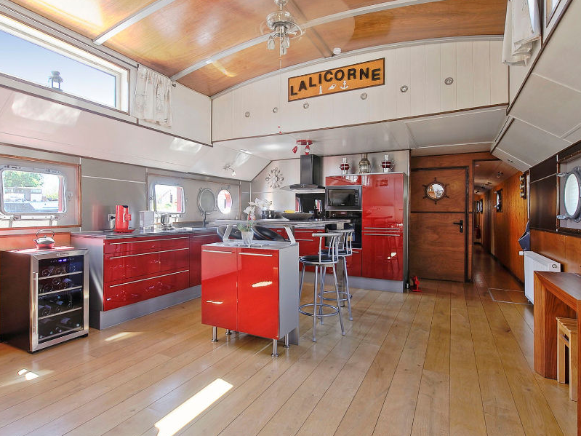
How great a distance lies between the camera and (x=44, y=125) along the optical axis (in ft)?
11.4

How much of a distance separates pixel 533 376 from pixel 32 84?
209 inches

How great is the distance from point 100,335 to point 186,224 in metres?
2.61

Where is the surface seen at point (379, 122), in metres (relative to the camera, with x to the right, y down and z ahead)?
(1.20, -1.30, 4.47)

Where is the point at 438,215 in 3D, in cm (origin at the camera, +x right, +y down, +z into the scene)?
(297, -6, 670)

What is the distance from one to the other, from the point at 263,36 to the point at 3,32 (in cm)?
264

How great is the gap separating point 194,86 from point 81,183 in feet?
7.36

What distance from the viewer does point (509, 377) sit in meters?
2.73

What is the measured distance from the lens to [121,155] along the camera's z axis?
14.9ft

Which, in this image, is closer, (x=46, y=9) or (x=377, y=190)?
(x=46, y=9)

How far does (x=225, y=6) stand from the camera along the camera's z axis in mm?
3285

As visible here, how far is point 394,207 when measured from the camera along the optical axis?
5.74m

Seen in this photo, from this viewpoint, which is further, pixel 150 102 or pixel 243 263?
pixel 150 102

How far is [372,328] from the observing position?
3852 mm

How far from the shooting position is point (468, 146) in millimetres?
6018

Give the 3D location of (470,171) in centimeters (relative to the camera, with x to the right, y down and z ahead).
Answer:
(350, -91, 650)

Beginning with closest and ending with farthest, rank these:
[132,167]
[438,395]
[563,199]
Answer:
[438,395]
[563,199]
[132,167]

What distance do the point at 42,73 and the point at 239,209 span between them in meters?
4.41

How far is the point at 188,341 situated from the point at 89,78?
10.8 ft

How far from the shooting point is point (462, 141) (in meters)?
5.69

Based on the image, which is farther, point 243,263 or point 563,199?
point 563,199

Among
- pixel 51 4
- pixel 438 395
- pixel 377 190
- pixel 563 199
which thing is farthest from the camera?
pixel 377 190

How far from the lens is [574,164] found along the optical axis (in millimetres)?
3603
